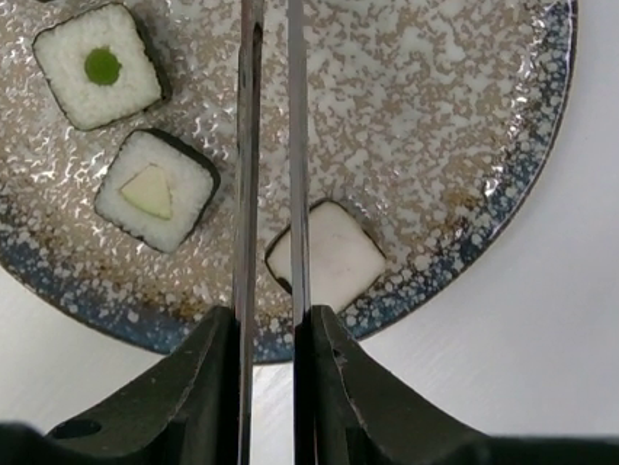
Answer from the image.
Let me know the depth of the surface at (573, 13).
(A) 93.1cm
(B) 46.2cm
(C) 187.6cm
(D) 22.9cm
D
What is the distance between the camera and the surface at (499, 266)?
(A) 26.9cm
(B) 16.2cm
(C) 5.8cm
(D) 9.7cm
A
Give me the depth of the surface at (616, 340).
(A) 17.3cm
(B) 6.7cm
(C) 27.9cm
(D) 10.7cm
C
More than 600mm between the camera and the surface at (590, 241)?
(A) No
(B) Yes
A
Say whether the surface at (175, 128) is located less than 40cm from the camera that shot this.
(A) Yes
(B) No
A
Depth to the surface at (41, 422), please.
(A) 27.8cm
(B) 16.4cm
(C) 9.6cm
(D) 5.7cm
A
